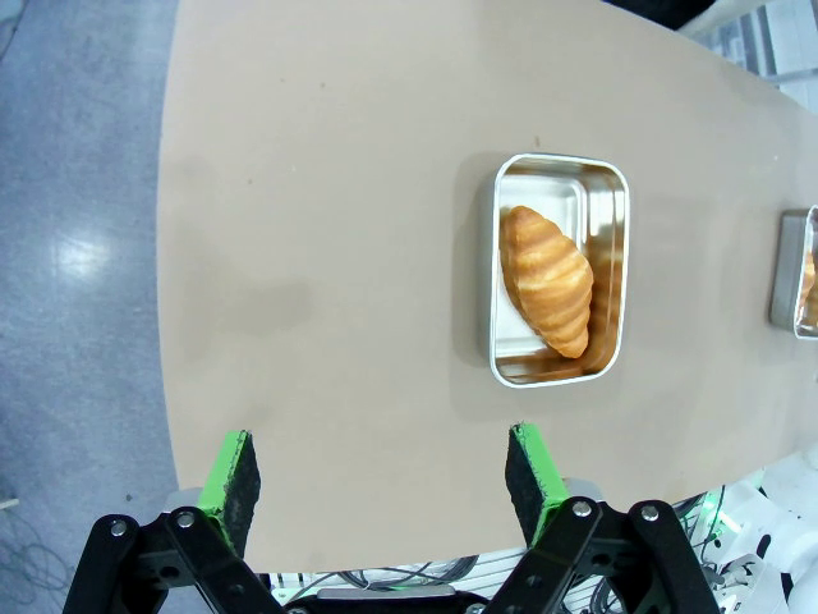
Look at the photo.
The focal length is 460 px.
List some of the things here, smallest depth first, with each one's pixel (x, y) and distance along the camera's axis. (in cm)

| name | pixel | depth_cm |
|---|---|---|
| croissant | [548, 282] | 36.6 |
| silver metal tray | [588, 200] | 40.4 |
| silver metal tray | [794, 305] | 45.2 |

